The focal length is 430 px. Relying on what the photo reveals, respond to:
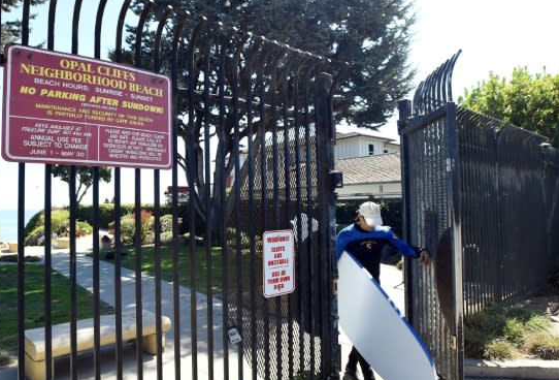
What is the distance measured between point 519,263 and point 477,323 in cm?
269

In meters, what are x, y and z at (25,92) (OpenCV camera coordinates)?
(-1.30, -0.50, 2.07)

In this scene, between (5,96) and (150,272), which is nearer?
(5,96)

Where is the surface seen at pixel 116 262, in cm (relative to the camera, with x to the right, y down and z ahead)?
(-97, 43, 247)

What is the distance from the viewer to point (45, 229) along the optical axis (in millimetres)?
2147

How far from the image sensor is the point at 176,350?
2.59m

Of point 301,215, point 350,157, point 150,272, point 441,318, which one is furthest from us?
point 350,157

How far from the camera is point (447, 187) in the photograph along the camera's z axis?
3993 mm

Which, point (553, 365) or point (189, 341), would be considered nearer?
point (553, 365)

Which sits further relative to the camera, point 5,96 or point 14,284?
point 14,284

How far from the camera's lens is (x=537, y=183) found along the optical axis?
860 centimetres

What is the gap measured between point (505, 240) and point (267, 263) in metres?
5.57

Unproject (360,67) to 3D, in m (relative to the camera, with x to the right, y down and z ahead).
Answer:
(2.50, -3.83, 13.46)

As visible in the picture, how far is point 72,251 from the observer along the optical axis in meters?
2.19

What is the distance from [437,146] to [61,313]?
244 inches

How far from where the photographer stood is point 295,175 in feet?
11.5

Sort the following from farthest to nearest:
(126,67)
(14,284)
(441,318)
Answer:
(14,284), (441,318), (126,67)

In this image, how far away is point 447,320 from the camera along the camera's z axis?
394cm

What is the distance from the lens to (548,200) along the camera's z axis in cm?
905

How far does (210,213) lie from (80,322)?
308 cm

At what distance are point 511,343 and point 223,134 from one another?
419 centimetres

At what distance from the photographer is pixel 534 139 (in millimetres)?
8568

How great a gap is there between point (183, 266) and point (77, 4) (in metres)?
10.9
